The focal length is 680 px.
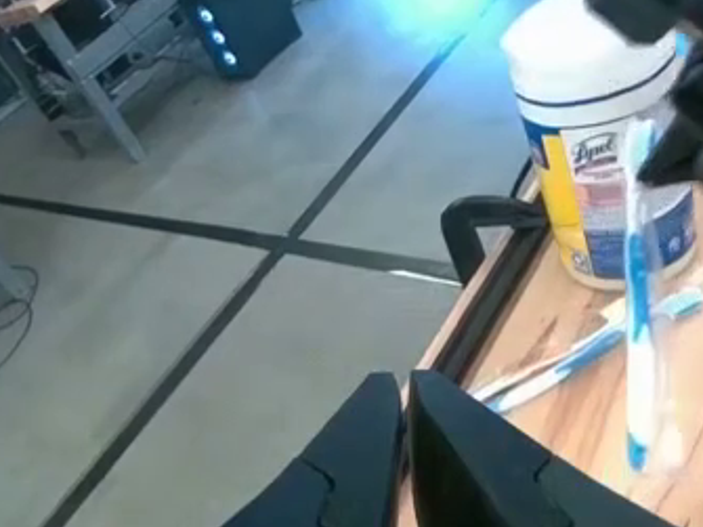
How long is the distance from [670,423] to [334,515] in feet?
1.46

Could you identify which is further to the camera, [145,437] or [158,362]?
[158,362]

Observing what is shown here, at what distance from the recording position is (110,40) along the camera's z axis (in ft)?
11.04

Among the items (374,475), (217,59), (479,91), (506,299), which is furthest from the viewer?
(217,59)

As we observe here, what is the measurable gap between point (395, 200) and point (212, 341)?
781mm

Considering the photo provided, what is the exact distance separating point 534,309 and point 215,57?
346.1 cm

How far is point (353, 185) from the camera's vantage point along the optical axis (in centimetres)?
255.0

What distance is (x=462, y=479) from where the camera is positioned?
7.4 cm

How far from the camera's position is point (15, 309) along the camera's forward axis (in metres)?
2.92

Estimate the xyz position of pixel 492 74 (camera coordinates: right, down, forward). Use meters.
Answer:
(0.563, -0.755, 2.743)

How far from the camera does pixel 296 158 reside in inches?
113.44

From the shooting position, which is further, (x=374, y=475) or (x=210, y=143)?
(x=210, y=143)

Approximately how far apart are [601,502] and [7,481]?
7.936ft

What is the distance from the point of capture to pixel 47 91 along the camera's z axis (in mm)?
3731

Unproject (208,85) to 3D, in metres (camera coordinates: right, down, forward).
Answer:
(-0.824, -1.027, 3.934)

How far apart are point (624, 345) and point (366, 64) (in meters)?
2.97

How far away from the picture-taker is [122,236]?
9.855 ft

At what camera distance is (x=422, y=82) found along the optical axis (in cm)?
291.8

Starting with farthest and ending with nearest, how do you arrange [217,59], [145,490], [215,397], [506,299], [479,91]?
[217,59]
[479,91]
[215,397]
[145,490]
[506,299]

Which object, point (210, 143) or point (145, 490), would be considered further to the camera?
point (210, 143)

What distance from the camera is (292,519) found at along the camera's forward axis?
0.06 metres

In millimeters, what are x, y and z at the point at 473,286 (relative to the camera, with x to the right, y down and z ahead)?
(108, 21, 603)

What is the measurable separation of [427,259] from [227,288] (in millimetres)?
744
